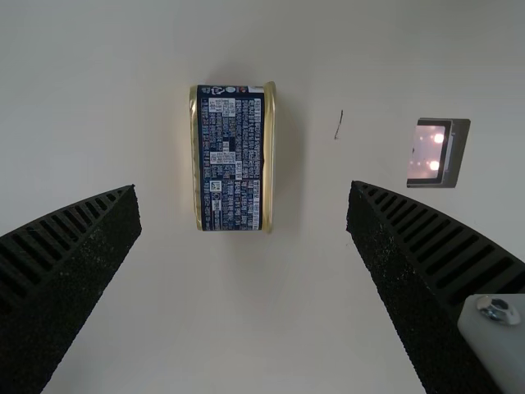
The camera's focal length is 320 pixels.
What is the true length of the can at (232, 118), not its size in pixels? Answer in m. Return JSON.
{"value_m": 0.091}
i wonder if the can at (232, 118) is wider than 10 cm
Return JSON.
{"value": false}
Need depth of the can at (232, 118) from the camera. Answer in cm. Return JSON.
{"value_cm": 19.0}
